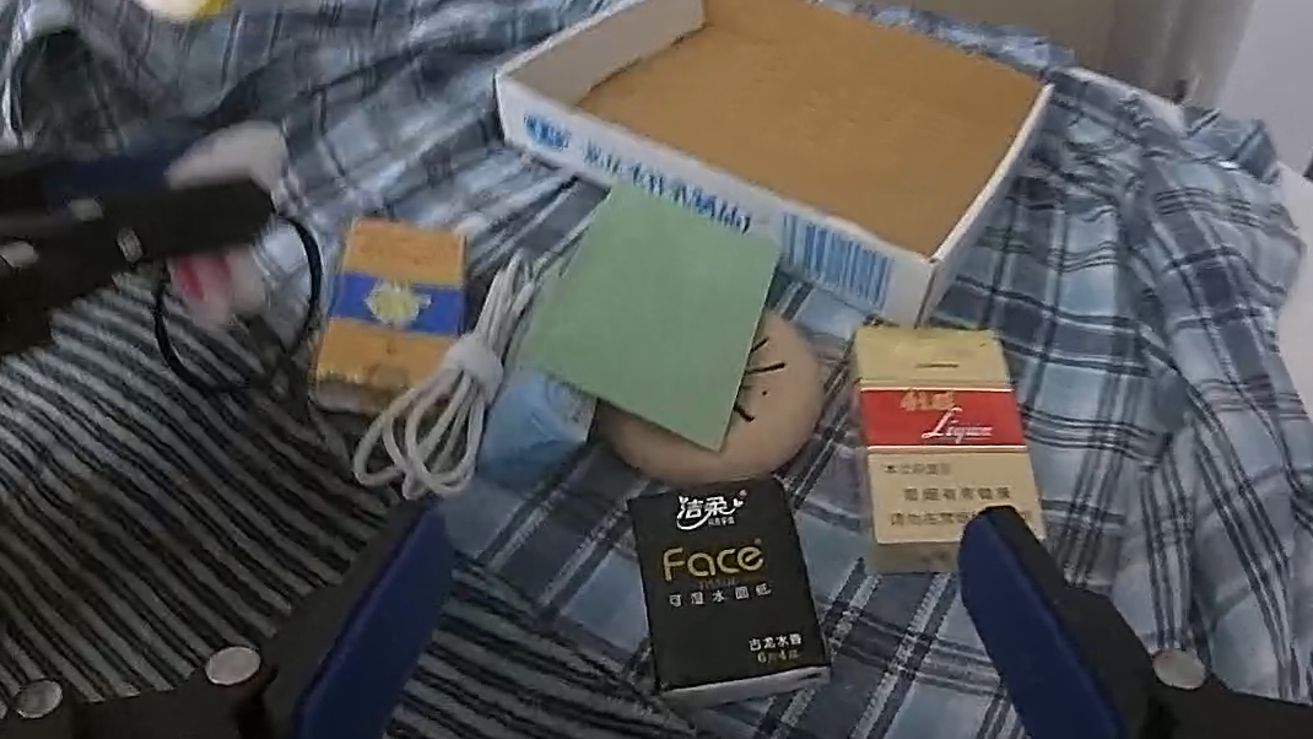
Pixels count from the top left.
### Before I do anything, I need to know how wide the green cloth square seen at (x=649, y=323) is. (Unit: cm)
Probably around 7.0 cm.

### How far would I have to move to get from the green cloth square seen at (x=649, y=323) to the plaid cloth seen at (x=1133, y=268) in a straight line (cm)?
~22.8 cm

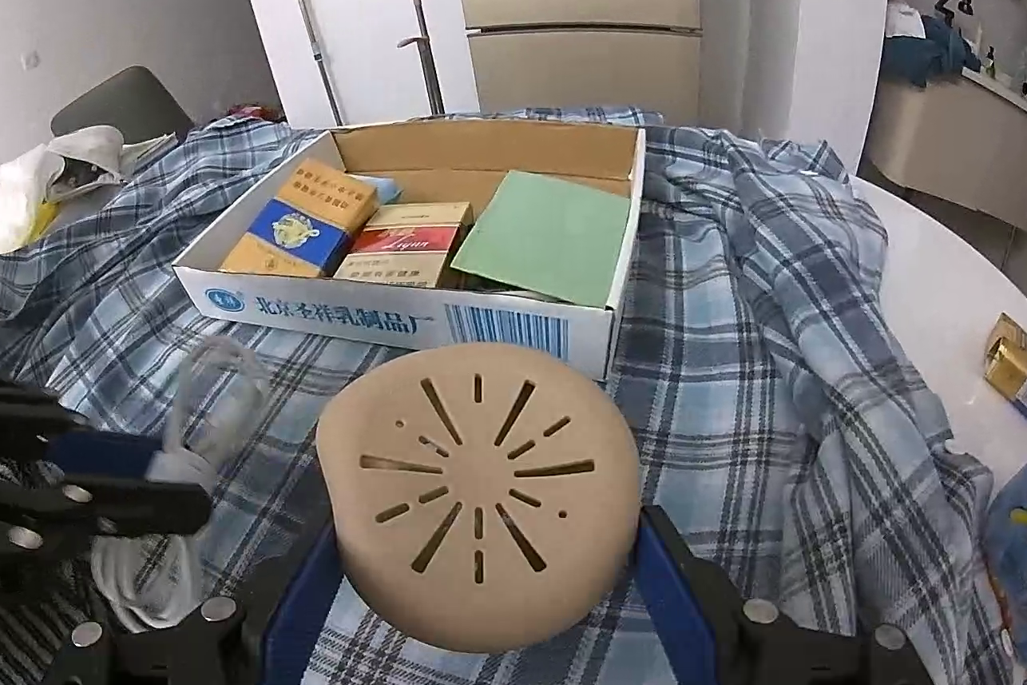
### How far would I have to move to get from the plaid cloth seen at (x=794, y=440) to the tan disc seen at (x=483, y=475) in a straight line (cm)?
~13.2 cm

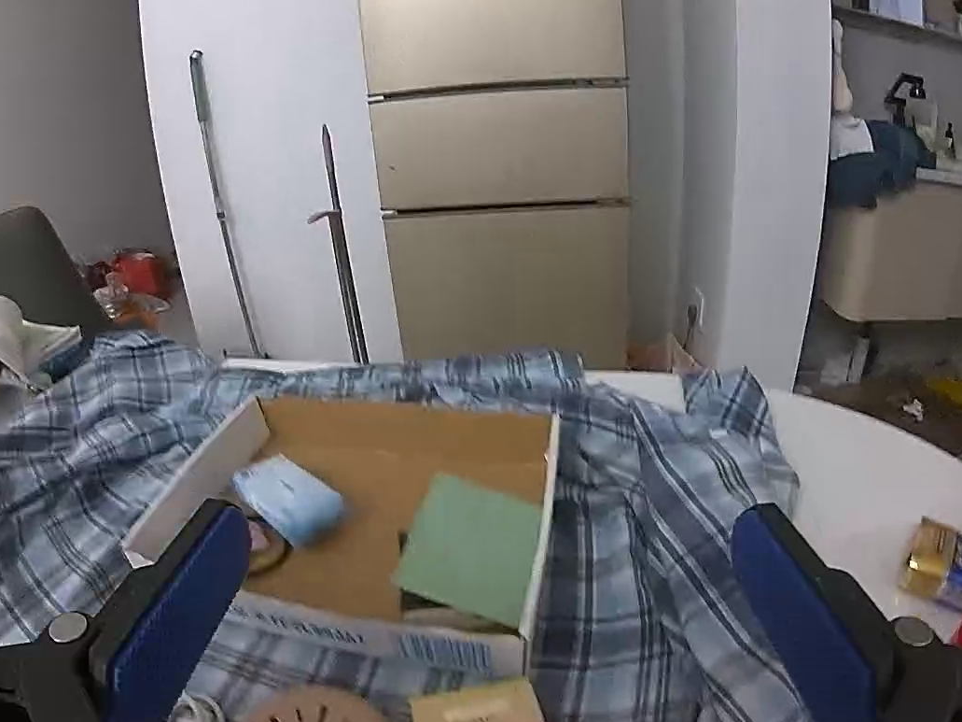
### How far would I have to move to get from the cardboard box seen at (x=382, y=456) to the green cloth seen at (x=469, y=548) in a straight line (cm)?
~14.1 cm

